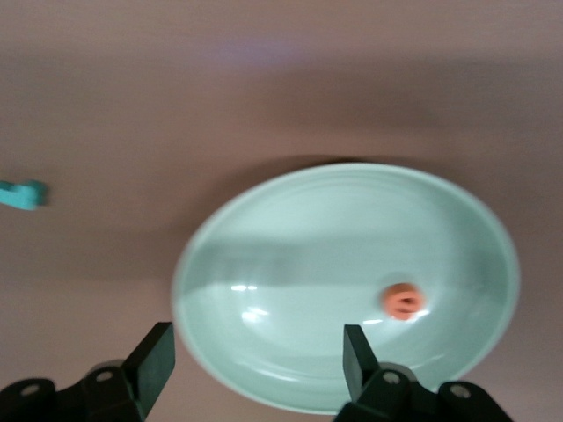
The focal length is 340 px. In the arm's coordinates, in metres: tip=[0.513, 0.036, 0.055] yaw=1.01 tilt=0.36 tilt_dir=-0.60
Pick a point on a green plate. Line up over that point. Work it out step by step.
Green plate: at (290, 265)
Where the gripper would land: (266, 268)
Error right in the image ≈ 0.015 m
Error up in the image ≈ 0.002 m
Image right, in the arm's axes = (cos(yaw), sin(yaw)) = (cos(1.01), sin(1.01)) = (0.532, 0.847)
Image up, in the arm's axes = (-sin(yaw), cos(yaw)) = (-0.847, 0.532)
Move = error right × image right + error up × image up = 0.015 × (0.532, 0.847) + 0.002 × (-0.847, 0.532) = (0.006, 0.014) m
Target = tip + move = (0.513, 0.036) + (0.006, 0.014) = (0.519, 0.050) m
Distance to move = √(0.006² + 0.014²) = 0.015 m
Lined up before the move (within 0.02 m)? 0.015 < 0.02, so yes
